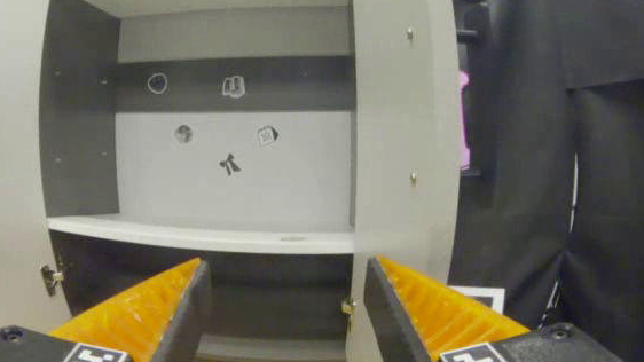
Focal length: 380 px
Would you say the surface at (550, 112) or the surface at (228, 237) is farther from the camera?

surface at (550, 112)

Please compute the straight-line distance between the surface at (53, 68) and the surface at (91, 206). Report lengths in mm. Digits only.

308

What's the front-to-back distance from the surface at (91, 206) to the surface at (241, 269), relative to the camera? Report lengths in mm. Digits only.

106

